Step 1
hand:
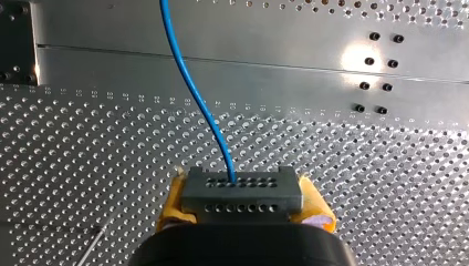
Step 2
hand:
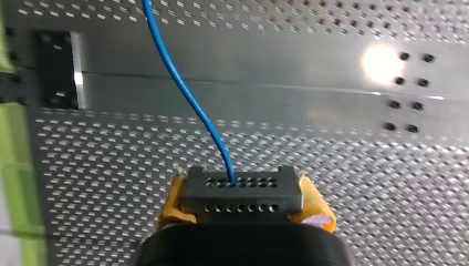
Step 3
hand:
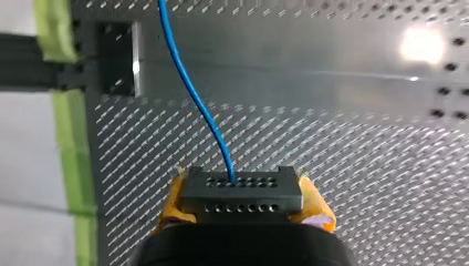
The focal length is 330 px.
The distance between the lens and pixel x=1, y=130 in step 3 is 53.7 cm.
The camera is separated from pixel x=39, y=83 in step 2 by 44.5 cm.
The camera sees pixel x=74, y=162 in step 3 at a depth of 53.9 cm.
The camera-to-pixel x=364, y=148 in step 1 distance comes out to 45.9 cm.
